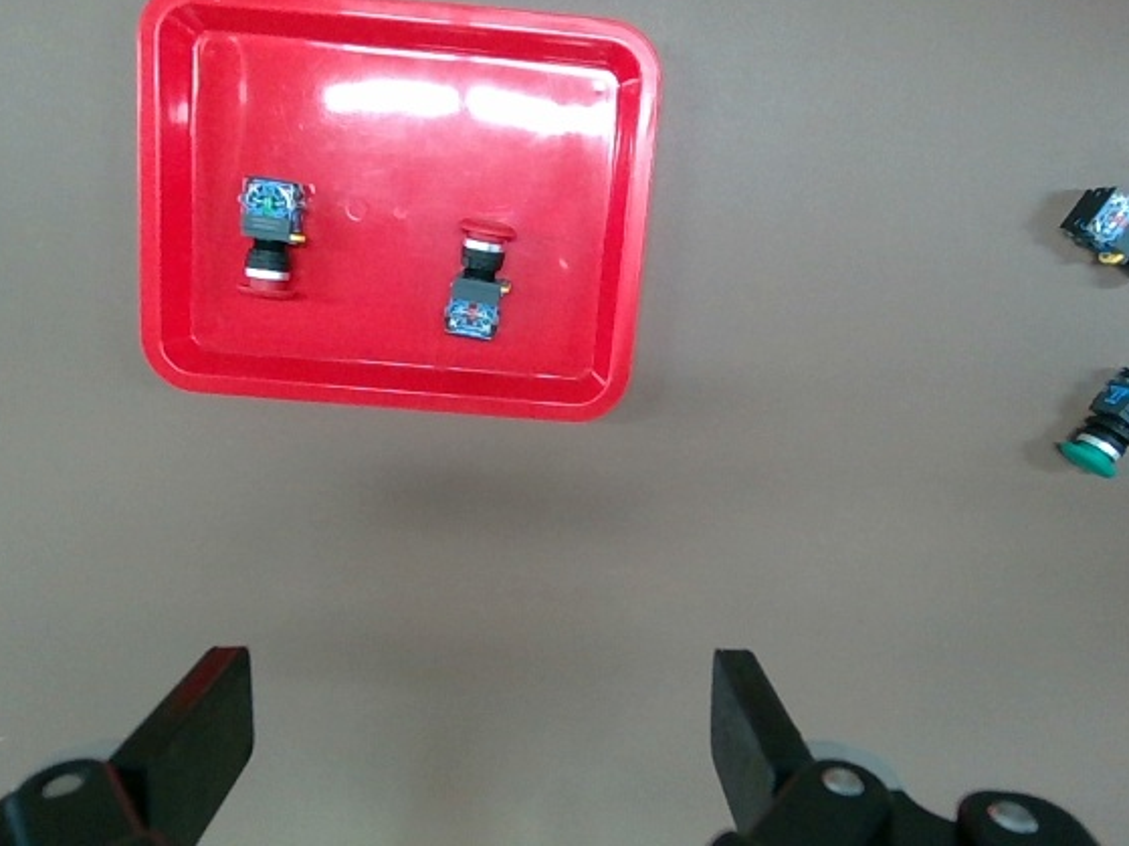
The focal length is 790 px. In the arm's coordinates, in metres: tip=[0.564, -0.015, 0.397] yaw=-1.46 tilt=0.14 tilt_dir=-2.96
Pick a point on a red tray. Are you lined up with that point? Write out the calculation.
Red tray: at (427, 118)
Where the gripper would land: (513, 331)
Gap right in the image ≈ -0.055 m
Gap up in the image ≈ 0.147 m
Image right, in the arm's axes = (cos(yaw), sin(yaw)) = (cos(-1.46), sin(-1.46)) = (0.111, -0.994)
Image up, in the arm's axes = (-sin(yaw), cos(yaw)) = (0.994, 0.111)
Move = gap right × image right + gap up × image up = -0.055 × (0.111, -0.994) + 0.147 × (0.994, 0.111) = (0.140, 0.071) m
Goal = tip + move = (0.564, -0.015) + (0.140, 0.071) = (0.704, 0.056) m
Length of the move = √(0.140² + 0.071²) = 0.157 m
Lined up (within 0.02 m)? 0.157 ≥ 0.02, so no
